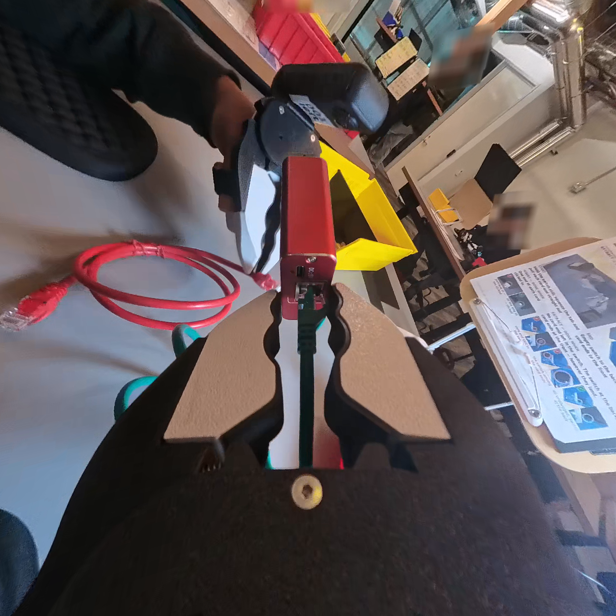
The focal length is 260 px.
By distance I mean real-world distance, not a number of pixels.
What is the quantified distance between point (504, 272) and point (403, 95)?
2600 millimetres

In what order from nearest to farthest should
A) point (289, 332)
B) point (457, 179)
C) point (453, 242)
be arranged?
1. point (289, 332)
2. point (453, 242)
3. point (457, 179)

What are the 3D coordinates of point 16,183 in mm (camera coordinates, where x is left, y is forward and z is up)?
(226, 202, 97)

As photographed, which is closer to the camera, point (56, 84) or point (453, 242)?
point (56, 84)

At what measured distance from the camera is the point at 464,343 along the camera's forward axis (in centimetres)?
353.5

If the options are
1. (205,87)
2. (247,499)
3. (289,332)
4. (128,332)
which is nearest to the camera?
(247,499)

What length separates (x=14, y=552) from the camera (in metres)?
0.120

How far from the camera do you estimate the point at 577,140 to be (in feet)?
12.682

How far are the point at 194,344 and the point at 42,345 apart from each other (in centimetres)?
15.6

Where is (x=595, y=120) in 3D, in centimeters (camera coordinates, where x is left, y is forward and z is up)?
(-412.0, 377.2, 269.3)

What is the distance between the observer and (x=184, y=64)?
23.5 centimetres

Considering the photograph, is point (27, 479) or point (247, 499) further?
point (27, 479)

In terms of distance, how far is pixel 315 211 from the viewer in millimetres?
117

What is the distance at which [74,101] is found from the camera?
248 mm

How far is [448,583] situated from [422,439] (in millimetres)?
26

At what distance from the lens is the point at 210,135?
0.850ft

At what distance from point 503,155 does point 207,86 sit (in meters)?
2.107

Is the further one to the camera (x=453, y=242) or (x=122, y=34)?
(x=453, y=242)

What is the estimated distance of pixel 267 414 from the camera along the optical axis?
0.227ft

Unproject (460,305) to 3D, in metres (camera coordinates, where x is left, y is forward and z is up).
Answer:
(-2.591, 4.450, 0.046)

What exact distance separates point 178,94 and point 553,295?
1.940 ft

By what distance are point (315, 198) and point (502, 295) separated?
49.0cm

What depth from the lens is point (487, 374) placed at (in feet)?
5.216
